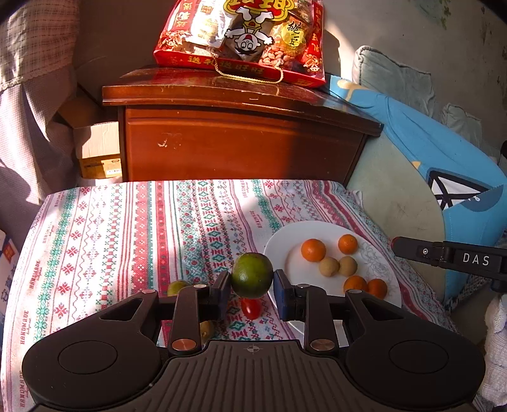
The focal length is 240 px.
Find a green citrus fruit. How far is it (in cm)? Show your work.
Location: (252, 269)
Opposite edges: (252, 252), (252, 298)
Size in the image = 298 − 252 = 46 px
Real size ≈ 3.0 cm
Distance from the camera = focal length × real size ÷ size in the image = 240 × 3.0 ÷ 46 = 15.7 cm
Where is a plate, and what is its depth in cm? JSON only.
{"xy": [282, 249], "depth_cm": 30.6}
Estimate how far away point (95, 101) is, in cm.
55.0
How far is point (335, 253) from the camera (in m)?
0.328
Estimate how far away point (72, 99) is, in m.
0.405
